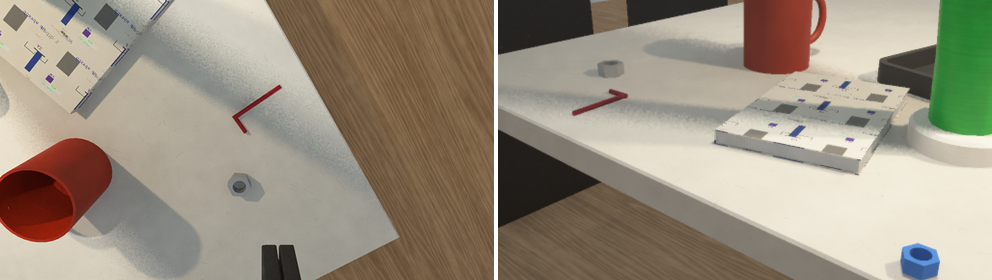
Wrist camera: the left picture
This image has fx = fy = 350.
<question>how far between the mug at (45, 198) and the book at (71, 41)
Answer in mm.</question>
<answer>184 mm</answer>
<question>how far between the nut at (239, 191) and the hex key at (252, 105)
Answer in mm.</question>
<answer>108 mm</answer>
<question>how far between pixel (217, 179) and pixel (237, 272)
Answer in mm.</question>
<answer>139 mm</answer>
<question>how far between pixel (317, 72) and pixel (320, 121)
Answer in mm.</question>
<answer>863 mm</answer>
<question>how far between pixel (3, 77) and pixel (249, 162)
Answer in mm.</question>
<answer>301 mm</answer>
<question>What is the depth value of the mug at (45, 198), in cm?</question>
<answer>41.2 cm</answer>
